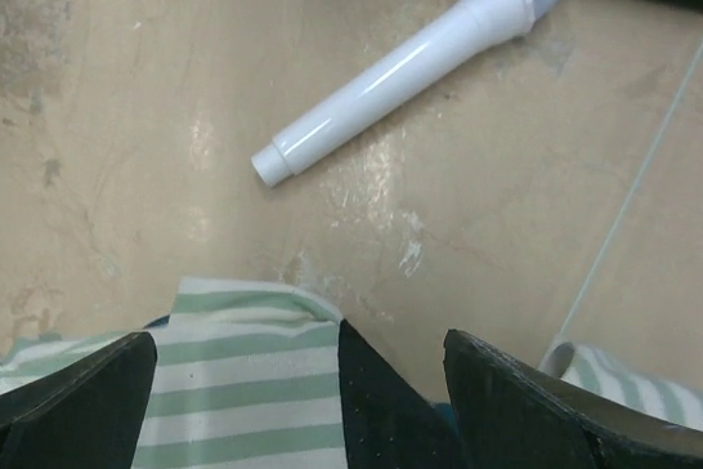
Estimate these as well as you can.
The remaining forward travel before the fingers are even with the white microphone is 26 centimeters.
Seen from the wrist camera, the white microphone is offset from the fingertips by 13 centimeters to the right.
